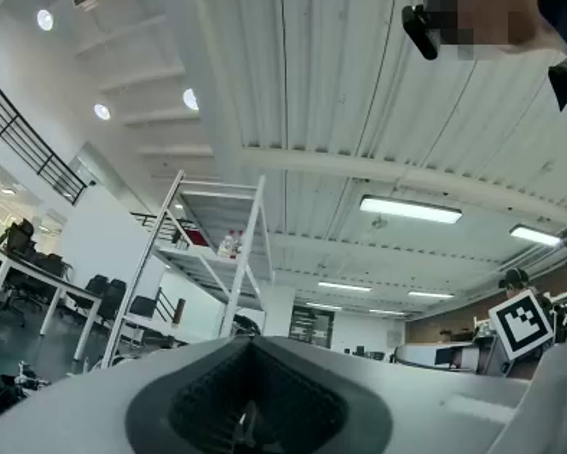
**How far is pixel (291,140) from me, looking through this camera, in metres? A rough figure will do.**
about 2.1m

**What distance is pixel (366,163) from the camera at, in metres? A rough figure will do.**
about 2.1m

**Could you estimate how far pixel (328,316) is from the camera, in metres? A rough figure will do.**
about 6.3m

**distance from camera to pixel (265,288), in metres? A rough figure will do.**
about 5.8m

**Which sits closer to the camera, pixel (78,202) or pixel (230,300), in this frame?**
pixel (230,300)

**What's the depth of pixel (249,301) in this frame, in metres? A rough figure will do.**
about 1.9m

**How far apart, point to point, are pixel (230,300) and pixel (328,316), in metres? A rough figure will do.**
about 6.0m

